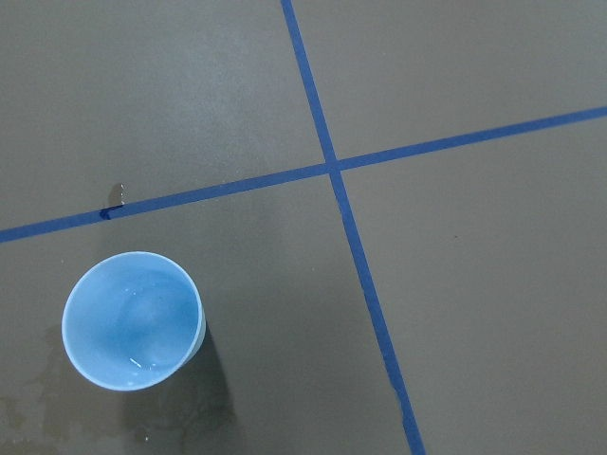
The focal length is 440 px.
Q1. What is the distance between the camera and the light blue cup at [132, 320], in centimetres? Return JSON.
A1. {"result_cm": 31.6}

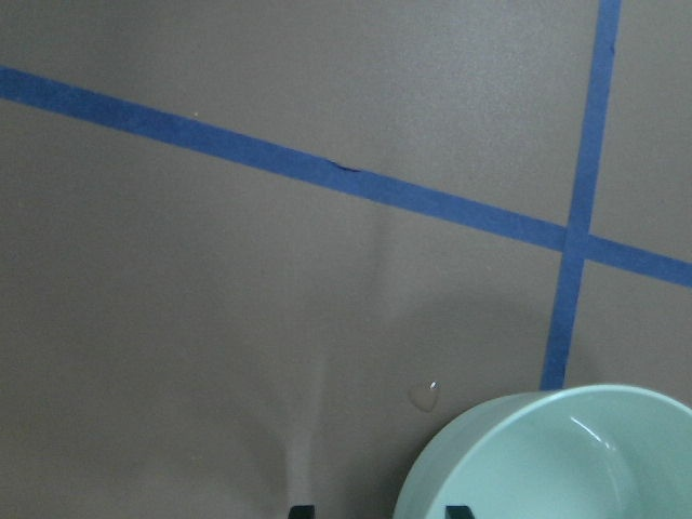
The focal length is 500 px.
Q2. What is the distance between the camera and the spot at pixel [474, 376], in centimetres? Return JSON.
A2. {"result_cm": 18.2}

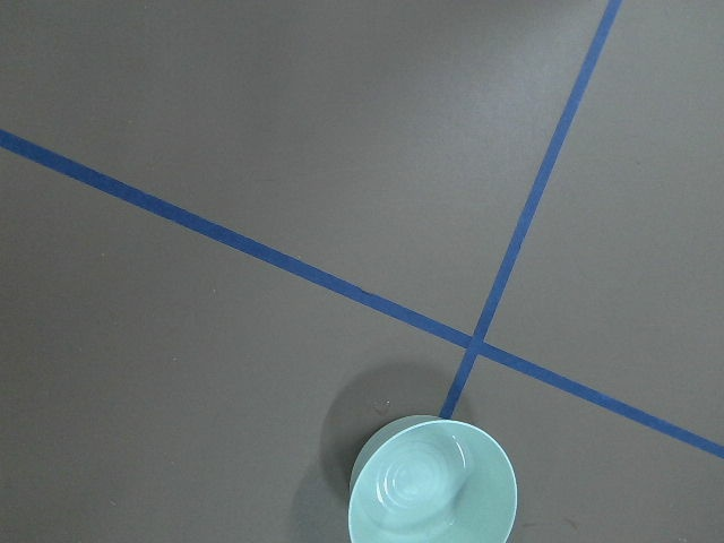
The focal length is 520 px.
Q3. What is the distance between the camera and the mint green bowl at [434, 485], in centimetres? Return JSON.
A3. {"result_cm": 39.3}

